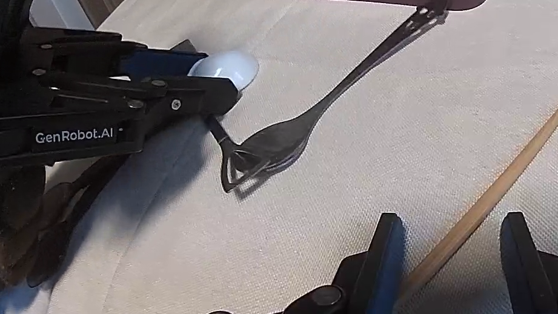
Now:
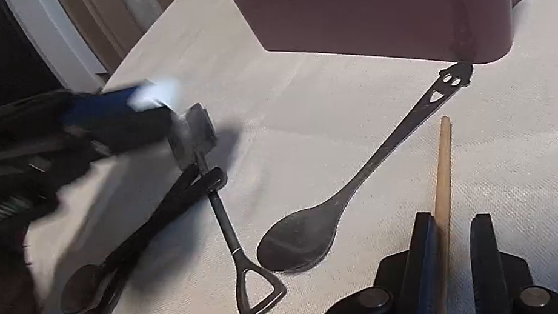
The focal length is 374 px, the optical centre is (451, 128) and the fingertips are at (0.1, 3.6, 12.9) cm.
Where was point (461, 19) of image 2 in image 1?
out of view
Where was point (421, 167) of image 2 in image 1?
[392, 88]
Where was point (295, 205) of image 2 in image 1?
[272, 119]
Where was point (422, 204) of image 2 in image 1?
[390, 118]
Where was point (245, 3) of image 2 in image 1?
out of view
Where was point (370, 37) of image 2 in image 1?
out of view
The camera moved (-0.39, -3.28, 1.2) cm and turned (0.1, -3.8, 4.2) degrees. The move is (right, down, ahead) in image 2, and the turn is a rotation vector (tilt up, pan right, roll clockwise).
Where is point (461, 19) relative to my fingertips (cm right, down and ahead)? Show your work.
Match in image 1: out of view, so can't triangulate
Depth ≈ 17.2 cm
Right of the camera ≈ 0.5 cm
Down from the camera ≈ -5.2 cm
Offset = (right, down, depth) - fingertips = (0.5, -5.2, 17.2) - (0.1, 3.6, 12.9) = (0.4, -8.8, 4.3) cm
Would the fingertips close on that exact spot? no
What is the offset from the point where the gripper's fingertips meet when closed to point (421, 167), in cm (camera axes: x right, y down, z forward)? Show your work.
Match in image 1: (392, 88)
Lens distortion: small
Corrected for the turn = (392, 88) rotated by (-0.1, 3.8, -4.2) degrees = (414, 92)
Parallax in y = 92 - 167 = -75 px
Pixels from centre = 92 - 128 = -36 px
Depth = (focal length * move down - pixels from centre * move ahead) / parallax = (374 * (-3.28) - (-36) * 1.2) / (-75) = (-1226.72 - (-43.2)) / (-75) = -1183.52 / (-75) = 15.8 cm
Right of the camera = (x - centre x) * depth / focal length = (421 - 451) * 15.8 / 374 = -1.3 cm
Down from the camera = (y - centre y) * depth / focal length = (167 - 128) * 15.8 / 374 = 1.6 cm
Offset = (right, down, depth) - fingertips = (-1.3, 1.6, 15.8) - (0.1, 3.6, 12.9) = (-1.4, -2.0, 2.9) cm
Would the fingertips close on that exact spot? no
